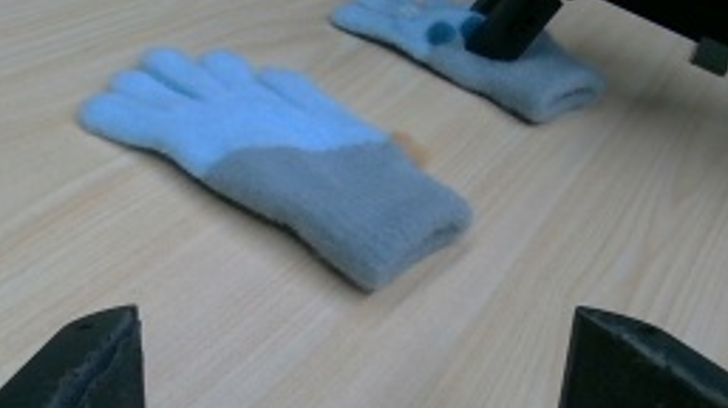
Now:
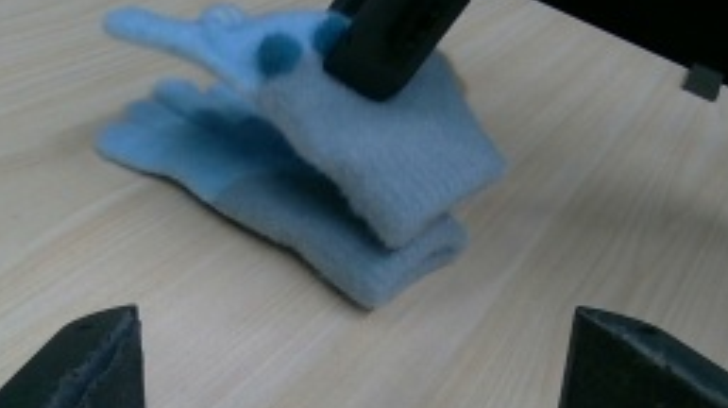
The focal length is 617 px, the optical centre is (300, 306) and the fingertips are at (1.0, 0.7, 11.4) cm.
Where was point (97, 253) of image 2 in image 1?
[81, 231]
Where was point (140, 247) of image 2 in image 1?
[126, 226]
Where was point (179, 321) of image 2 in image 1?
[169, 303]
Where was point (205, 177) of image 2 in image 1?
[196, 151]
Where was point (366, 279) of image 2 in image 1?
[367, 258]
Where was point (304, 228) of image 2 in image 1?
[301, 205]
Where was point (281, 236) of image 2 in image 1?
[276, 214]
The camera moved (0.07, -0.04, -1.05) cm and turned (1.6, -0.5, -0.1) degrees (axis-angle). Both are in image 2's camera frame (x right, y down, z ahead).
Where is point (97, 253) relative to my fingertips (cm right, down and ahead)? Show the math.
Same point in image 1: (81, 231)
Lens distortion: small
Corrected for the turn = (81, 231) rotated by (-1.6, 0.5, 0.1) degrees = (88, 248)
Disparity in x = 88 - 97 = -9 px, too small to triangulate
Estimated depth ≈ 19.1 cm
Right of the camera = (x - centre x) * depth / focal length = (97 - 300) * 19.1 / 617 = -6.3 cm
Down from the camera = (y - centre y) * depth / focal length = (253 - 306) * 19.1 / 617 = -1.6 cm
From the fingertips = (right, down, depth) - fingertips = (-6.3, -1.6, 19.1) - (1.0, 0.7, 11.4) = (-7.3, -2.3, 7.7) cm
Between the fingers? no
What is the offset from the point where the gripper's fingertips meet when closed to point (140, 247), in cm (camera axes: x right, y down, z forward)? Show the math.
Same point in image 1: (126, 226)
Lens distortion: small
Corrected for the turn = (126, 226) rotated by (-1.6, 0.5, 0.1) degrees = (132, 243)
Disparity in x = 132 - 140 = -8 px, too small to triangulate
Estimated depth ≈ 19.6 cm
Right of the camera = (x - centre x) * depth / focal length = (140 - 300) * 19.6 / 617 = -5.1 cm
Down from the camera = (y - centre y) * depth / focal length = (247 - 306) * 19.6 / 617 = -1.9 cm
From the fingertips = (right, down, depth) - fingertips = (-5.1, -1.9, 19.6) - (1.0, 0.7, 11.4) = (-6.1, -2.6, 8.2) cm
Between the fingers? no
